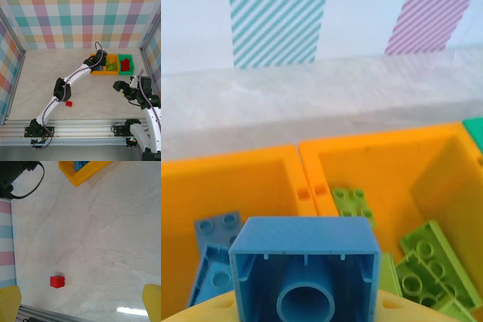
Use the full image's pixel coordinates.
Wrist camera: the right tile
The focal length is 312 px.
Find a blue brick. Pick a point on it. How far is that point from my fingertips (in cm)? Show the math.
Where the fingertips would meet: at (308, 308), depth ~ 9.3 cm
Blue brick: at (305, 277), depth ~ 6.4 cm
Ahead = object depth - fingertip depth = 6.4 - 9.3 = -2.9 cm
Right of the fingertips ~ -0.1 cm
Down from the fingertips ~ -1.7 cm
Total distance = sqrt(ahead**2 + right**2 + down**2) = sqrt((-2.9)**2 + (-0.1)**2 + (-1.7)**2) = 3.4 cm
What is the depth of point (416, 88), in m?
0.345
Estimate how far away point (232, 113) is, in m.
0.288
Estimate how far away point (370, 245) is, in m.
0.061
